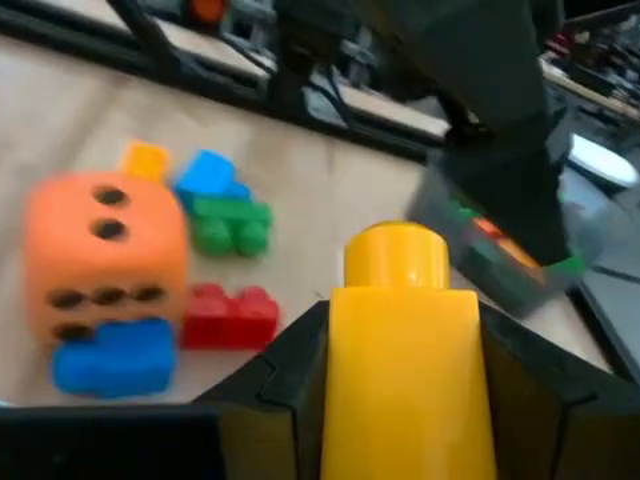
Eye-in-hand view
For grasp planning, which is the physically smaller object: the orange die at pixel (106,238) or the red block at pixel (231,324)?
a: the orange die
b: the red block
b
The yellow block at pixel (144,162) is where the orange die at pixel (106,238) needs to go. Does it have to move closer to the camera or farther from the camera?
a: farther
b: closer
a
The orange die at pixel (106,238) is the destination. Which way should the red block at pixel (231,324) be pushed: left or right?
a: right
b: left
b
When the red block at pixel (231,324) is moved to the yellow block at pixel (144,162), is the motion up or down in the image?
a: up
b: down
a
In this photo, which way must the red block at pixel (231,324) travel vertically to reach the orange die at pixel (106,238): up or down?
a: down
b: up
b
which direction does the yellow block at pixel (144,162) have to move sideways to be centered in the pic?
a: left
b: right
b
